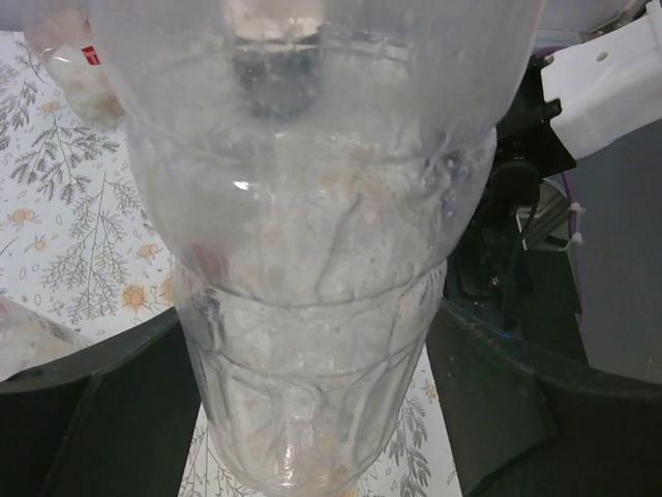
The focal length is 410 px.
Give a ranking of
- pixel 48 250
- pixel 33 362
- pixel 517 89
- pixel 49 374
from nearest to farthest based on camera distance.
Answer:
pixel 49 374 → pixel 33 362 → pixel 517 89 → pixel 48 250

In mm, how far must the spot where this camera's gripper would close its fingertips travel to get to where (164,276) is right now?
262

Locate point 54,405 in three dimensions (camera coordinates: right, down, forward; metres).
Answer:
(-0.042, 0.024, 0.062)

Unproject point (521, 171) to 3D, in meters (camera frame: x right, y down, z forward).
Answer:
(0.148, -0.060, 0.301)

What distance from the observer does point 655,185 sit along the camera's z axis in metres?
0.448

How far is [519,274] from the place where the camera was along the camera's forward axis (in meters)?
0.390

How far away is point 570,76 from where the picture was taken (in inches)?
10.57

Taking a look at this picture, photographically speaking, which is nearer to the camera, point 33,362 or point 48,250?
point 33,362

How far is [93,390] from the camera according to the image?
7.2 cm

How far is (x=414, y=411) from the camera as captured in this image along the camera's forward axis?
13.08 inches

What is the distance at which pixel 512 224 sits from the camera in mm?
406

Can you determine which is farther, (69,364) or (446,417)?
(446,417)

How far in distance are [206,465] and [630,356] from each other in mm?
379

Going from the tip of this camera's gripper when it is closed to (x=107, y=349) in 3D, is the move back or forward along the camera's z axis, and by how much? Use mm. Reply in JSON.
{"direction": "back", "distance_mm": 58}

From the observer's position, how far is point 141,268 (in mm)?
371

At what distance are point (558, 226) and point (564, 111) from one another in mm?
185

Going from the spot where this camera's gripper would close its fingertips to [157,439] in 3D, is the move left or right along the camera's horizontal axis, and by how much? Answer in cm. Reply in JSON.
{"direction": "left", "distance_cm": 4.0}

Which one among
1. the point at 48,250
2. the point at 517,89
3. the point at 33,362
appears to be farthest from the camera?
the point at 48,250

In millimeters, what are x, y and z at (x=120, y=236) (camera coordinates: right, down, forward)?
(-192, -15, 383)

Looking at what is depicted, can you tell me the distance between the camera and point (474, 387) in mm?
102

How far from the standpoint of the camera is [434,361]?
0.456ft

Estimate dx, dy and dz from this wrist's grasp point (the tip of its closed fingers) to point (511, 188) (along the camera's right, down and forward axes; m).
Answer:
(0.152, -0.068, 0.172)

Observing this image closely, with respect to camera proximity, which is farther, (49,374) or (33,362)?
(33,362)

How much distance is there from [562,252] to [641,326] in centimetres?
9.6

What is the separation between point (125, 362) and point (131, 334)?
0.059 feet

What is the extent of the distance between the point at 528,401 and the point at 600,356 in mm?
362

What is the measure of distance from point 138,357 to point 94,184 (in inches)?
14.93
